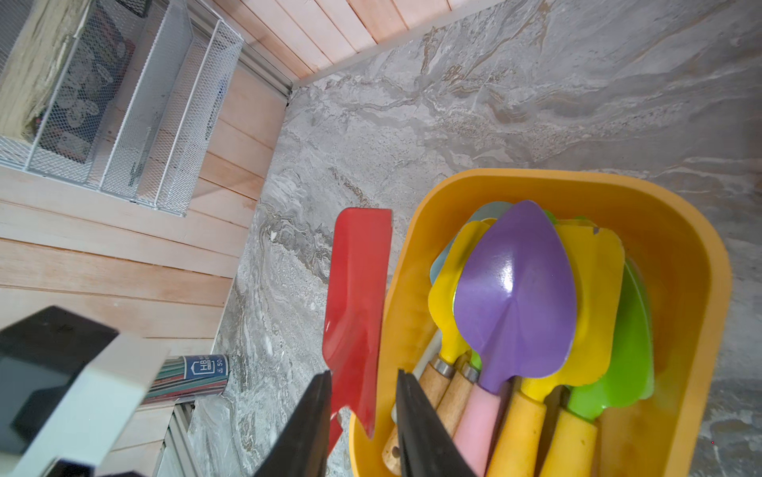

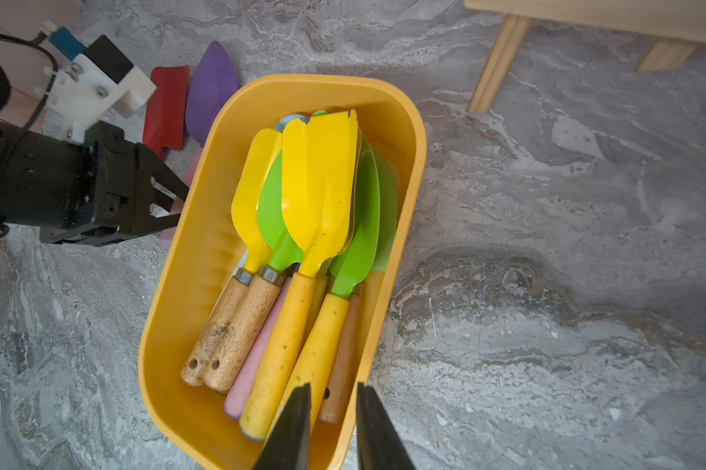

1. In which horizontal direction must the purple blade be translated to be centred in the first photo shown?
Left.
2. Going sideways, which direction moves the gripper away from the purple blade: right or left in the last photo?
Right.
